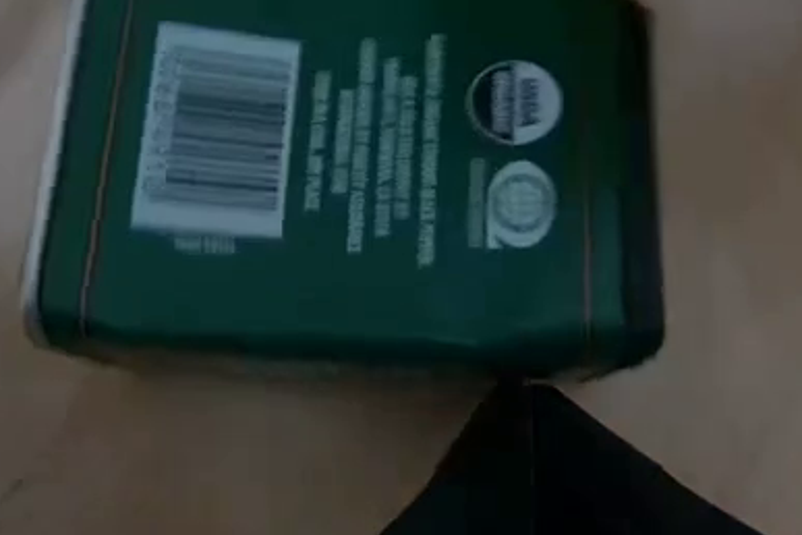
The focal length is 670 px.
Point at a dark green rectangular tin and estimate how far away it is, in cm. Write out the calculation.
Position in the image: (347, 187)
Edge pixels: (52, 148), (654, 176)
Size in the image = √((654 - 52)² + (176 - 148)²) = 603 px
Real size ≈ 8.1 cm
Distance from the camera = focal length · real size / size in the image = 670 · 8.1 / 603 = 9.0 cm
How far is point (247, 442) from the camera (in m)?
0.111
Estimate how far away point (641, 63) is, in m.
0.099
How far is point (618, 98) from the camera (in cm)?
9.6
